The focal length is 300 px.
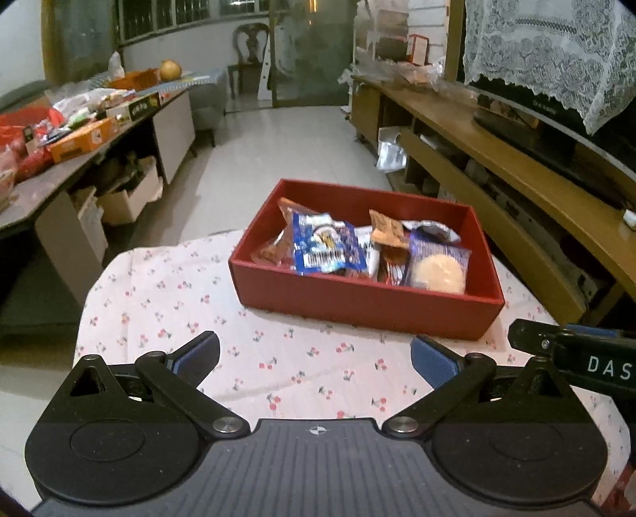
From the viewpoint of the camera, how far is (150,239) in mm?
888

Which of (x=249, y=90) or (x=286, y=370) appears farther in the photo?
(x=249, y=90)

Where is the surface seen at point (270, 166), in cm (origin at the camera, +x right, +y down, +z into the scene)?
(-21.1, -46.3, 129.4)

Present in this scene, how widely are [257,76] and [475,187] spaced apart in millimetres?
3012

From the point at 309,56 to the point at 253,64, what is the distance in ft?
3.023

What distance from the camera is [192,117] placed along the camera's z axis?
4.285ft

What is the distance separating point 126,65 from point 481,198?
399.0 centimetres

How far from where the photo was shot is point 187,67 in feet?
8.720

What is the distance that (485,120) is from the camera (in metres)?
0.615

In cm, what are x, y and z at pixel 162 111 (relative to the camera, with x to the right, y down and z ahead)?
(-55.1, -55.8, 84.8)

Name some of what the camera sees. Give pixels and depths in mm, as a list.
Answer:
- orange packet (388,228): 365 mm
- glossy blue packet (326,248): 294 mm
- red box (365,302): 286 mm
- pale cloth (166,302): 333 mm
- round pale biscuit (437,273): 290 mm

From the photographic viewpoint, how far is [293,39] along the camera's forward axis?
1994 mm

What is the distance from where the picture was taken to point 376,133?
1.179 m

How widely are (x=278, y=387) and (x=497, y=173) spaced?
0.446m

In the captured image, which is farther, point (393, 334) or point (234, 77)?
point (234, 77)

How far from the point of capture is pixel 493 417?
5.6 centimetres

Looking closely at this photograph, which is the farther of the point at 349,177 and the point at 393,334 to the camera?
the point at 349,177

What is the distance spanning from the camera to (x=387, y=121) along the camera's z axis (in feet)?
3.681
